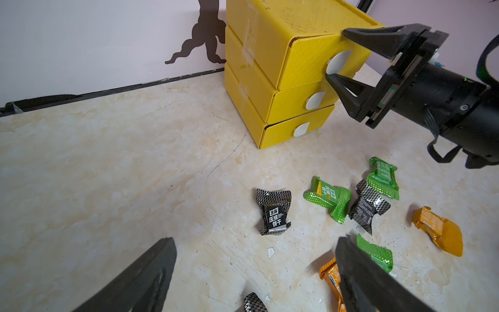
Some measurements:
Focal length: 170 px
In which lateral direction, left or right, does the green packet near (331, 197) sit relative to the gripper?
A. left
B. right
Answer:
B. right
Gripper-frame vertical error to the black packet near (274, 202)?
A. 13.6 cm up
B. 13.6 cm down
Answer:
B. 13.6 cm down
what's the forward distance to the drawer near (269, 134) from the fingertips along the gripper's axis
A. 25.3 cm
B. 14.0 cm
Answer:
A. 25.3 cm
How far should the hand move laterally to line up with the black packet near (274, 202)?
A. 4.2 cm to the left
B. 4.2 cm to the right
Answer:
B. 4.2 cm to the right
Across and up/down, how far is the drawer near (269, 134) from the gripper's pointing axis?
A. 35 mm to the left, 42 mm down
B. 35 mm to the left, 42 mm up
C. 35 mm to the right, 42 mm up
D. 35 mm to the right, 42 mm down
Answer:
D. 35 mm to the right, 42 mm down
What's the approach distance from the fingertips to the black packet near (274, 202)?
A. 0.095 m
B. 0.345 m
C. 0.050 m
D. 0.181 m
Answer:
D. 0.181 m
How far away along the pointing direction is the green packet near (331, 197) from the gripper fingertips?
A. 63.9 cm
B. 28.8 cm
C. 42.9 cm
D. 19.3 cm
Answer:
D. 19.3 cm
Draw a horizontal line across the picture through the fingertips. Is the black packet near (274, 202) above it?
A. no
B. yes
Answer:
B. yes
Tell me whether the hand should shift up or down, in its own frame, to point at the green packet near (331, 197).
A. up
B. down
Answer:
B. down
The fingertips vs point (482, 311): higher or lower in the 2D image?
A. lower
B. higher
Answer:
B. higher
